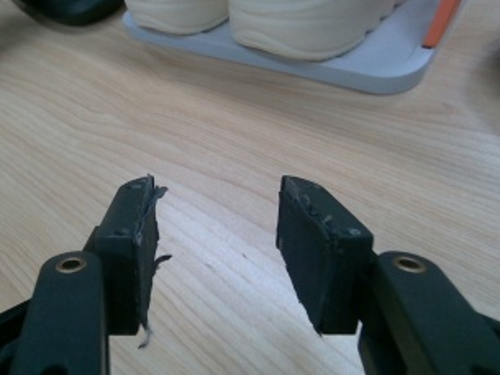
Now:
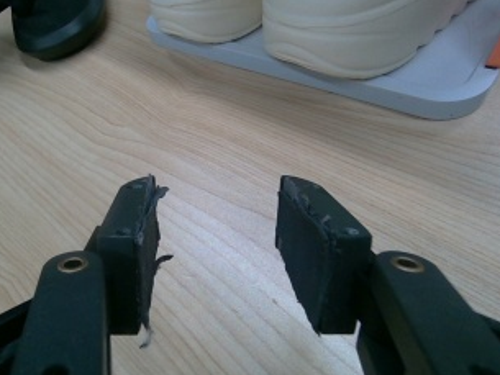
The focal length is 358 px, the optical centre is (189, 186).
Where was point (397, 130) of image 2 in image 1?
[350, 104]
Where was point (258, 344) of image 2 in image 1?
[230, 292]
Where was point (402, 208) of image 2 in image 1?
[354, 170]
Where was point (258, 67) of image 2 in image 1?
[227, 55]
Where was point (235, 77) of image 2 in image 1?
[206, 65]
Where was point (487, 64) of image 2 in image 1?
[423, 44]
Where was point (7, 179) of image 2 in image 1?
out of view
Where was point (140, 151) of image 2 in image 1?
[119, 134]
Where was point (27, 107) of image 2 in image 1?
[9, 100]
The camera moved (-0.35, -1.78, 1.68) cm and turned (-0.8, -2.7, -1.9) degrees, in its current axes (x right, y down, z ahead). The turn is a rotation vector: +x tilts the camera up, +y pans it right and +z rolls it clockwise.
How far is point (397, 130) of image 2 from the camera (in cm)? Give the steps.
Match in image 1: (350, 104)
Lens distortion: small
Without the rotation = (350, 104) rotated by (0.8, 2.7, 1.9) degrees = (374, 103)
Shift in y = 103 - 130 = -27 px
Pixels from centre = 103 - 186 = -83 px
Depth = (focal length * move down - pixels from centre * move ahead) / shift = (358 * (-1.78) - (-83) * 1.68) / (-27) = (-637.24 - (-139.44)) / (-27) = -497.8 / (-27) = 18.4 cm
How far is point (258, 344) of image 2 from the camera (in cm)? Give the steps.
Match in image 1: (230, 292)
Lens distortion: small
Without the rotation = (230, 292) rotated by (0.8, 2.7, 1.9) degrees = (244, 289)
Shift in y = 289 - 344 = -55 px
Pixels from centre = 289 - 186 = 103 px
Depth = (focal length * move down - pixels from centre * move ahead) / shift = (358 * (-1.78) - 103 * 1.68) / (-55) = (-637.24 - 173.04) / (-55) = -810.28 / (-55) = 14.7 cm
